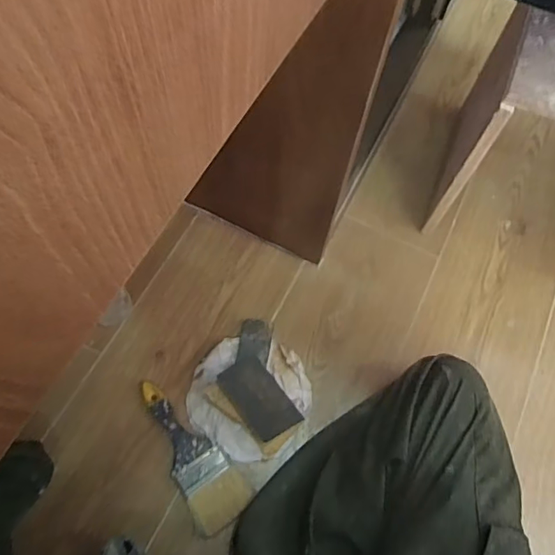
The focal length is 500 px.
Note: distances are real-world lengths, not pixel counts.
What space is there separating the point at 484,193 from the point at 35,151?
933 millimetres

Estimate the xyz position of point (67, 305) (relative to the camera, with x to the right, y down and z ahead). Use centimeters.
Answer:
(-6.4, 0.9, 15.3)

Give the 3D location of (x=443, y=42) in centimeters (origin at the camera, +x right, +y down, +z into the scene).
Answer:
(37.0, -52.3, 112.4)

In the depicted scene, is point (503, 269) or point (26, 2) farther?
point (503, 269)

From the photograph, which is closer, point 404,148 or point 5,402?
point 5,402

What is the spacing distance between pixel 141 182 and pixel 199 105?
0.121 ft

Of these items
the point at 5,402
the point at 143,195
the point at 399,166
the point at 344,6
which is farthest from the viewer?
the point at 399,166

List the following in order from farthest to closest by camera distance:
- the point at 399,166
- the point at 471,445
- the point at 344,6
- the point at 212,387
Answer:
the point at 399,166
the point at 212,387
the point at 471,445
the point at 344,6

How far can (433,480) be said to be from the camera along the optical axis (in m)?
0.59

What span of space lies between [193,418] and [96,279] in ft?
1.93

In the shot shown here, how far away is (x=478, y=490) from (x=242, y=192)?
0.51 metres

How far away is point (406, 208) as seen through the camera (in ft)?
3.05

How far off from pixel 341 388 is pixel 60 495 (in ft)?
1.36

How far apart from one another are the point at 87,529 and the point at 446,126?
3.047 ft

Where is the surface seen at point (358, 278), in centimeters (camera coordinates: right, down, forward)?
(13.5, 0.2, 84.3)

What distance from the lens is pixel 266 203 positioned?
0.75m

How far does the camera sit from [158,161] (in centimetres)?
16.8

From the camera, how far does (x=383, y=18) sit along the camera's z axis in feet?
1.41

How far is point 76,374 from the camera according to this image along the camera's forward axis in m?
0.72

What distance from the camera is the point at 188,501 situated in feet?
2.16

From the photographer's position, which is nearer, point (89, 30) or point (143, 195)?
point (89, 30)

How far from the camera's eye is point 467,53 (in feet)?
3.63

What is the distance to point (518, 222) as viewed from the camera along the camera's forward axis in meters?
0.91
